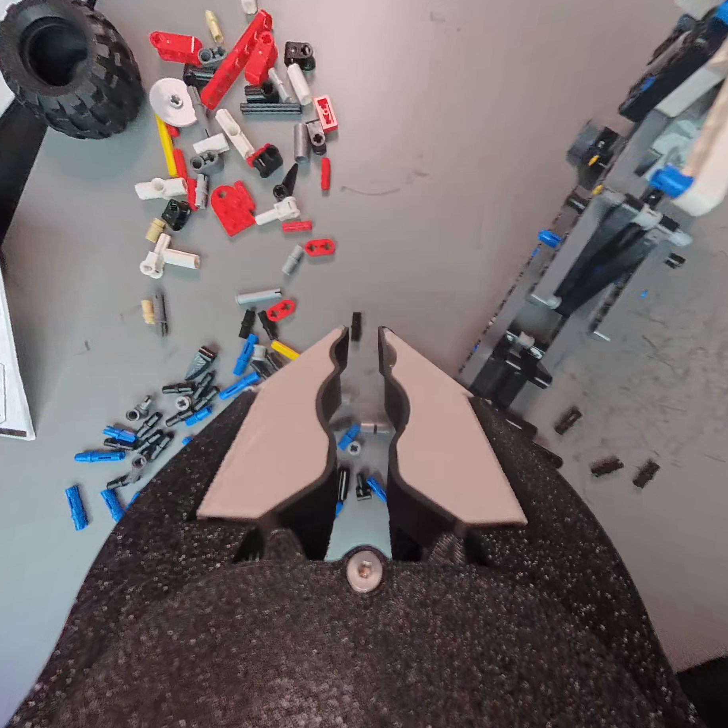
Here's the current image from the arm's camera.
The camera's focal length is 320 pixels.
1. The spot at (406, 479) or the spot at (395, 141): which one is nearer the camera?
The spot at (406, 479)
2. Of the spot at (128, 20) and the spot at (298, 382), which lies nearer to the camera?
The spot at (298, 382)
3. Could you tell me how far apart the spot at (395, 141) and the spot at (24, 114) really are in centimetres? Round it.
19 centimeters
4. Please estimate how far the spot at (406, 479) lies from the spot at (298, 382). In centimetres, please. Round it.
5 centimeters
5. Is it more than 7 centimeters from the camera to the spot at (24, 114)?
Yes
